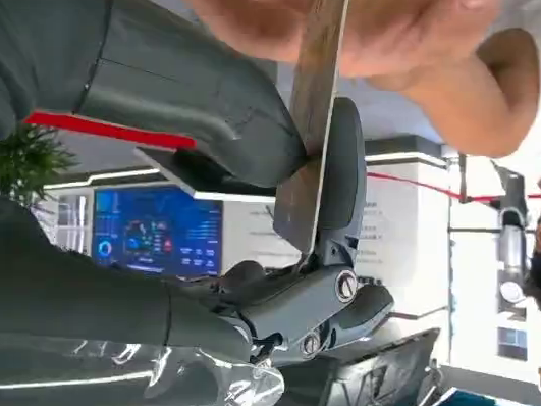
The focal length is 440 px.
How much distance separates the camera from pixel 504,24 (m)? 0.654 meters
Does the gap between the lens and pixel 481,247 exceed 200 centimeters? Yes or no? yes
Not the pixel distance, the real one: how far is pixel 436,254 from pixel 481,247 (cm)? 54.2 centimeters
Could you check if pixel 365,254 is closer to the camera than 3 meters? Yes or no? no
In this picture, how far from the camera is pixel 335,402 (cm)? 261.9 centimeters
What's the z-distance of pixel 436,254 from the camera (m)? 5.167 meters
